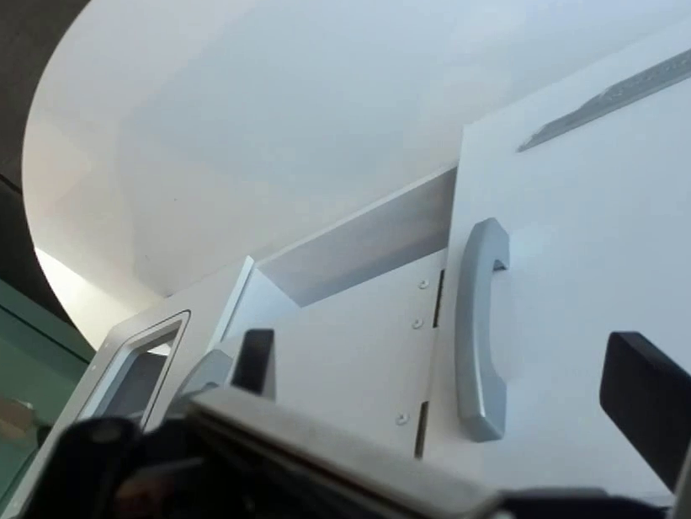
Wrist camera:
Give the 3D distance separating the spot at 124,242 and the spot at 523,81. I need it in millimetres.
Estimated: 482 millimetres.
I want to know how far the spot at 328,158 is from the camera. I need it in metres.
Looks like 0.573 metres.
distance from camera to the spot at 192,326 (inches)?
About 23.1 inches.
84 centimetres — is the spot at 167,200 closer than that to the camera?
yes
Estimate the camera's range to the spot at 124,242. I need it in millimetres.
It's roughly 725 millimetres from the lens.
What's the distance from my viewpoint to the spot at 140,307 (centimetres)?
I'd estimate 81.2 centimetres.
